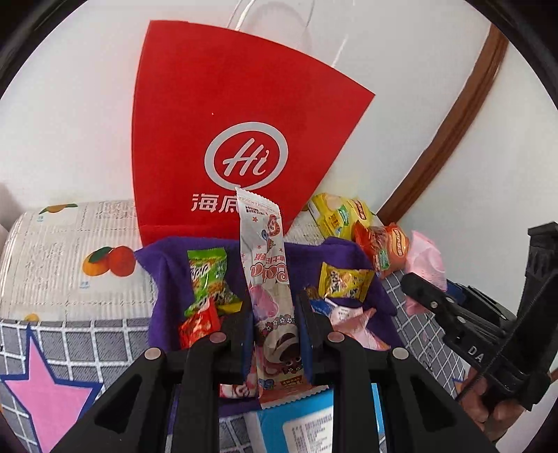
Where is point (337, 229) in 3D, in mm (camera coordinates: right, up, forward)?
(117, 24, 392)

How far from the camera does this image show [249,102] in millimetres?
150

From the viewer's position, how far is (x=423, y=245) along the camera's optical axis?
0.517ft

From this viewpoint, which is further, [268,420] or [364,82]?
[364,82]

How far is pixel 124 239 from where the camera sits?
252 mm

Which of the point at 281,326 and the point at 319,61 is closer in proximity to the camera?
the point at 281,326

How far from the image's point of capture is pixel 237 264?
28.9 centimetres

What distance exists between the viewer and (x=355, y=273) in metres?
0.303

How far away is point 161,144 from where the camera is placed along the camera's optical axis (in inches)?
6.01

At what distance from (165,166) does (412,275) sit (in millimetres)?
236

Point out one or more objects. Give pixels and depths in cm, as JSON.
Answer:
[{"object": "long wafer packet", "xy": [267, 272], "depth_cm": 10.6}, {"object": "purple cloth", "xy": [164, 279], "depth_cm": 21.2}]

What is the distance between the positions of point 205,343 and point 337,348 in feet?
0.162

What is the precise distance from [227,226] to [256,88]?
176 millimetres

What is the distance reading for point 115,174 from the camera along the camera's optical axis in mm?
252

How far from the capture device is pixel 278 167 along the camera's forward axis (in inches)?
8.62

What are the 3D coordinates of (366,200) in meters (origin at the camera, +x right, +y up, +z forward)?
(0.275, 0.126, 0.596)

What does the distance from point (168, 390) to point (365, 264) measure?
36.4cm

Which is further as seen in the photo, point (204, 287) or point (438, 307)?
point (204, 287)
